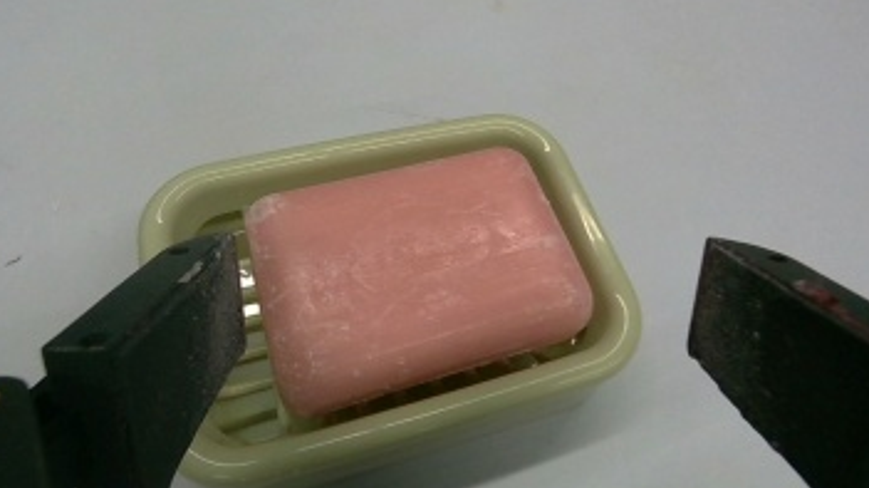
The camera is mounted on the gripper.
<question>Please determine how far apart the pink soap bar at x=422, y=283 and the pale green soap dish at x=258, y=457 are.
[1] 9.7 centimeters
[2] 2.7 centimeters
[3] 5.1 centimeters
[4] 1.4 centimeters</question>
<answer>[3] 5.1 centimeters</answer>
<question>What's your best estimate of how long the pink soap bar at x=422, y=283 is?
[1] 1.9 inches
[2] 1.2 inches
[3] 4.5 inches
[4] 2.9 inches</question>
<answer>[4] 2.9 inches</answer>
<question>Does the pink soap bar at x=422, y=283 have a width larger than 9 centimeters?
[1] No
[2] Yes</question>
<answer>[1] No</answer>
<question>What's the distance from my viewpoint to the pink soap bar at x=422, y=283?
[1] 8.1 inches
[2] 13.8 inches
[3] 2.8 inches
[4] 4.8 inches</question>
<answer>[4] 4.8 inches</answer>
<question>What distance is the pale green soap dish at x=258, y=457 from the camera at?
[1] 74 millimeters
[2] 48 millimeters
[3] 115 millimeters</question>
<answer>[3] 115 millimeters</answer>
